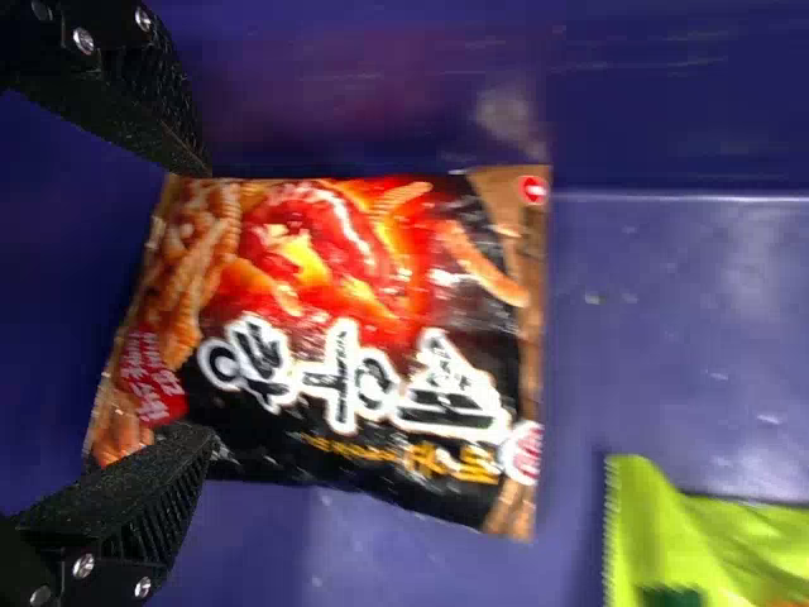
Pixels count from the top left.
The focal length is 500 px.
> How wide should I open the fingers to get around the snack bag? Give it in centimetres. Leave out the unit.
14
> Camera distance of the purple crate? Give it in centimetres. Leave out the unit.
23
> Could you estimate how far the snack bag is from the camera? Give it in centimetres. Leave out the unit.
22
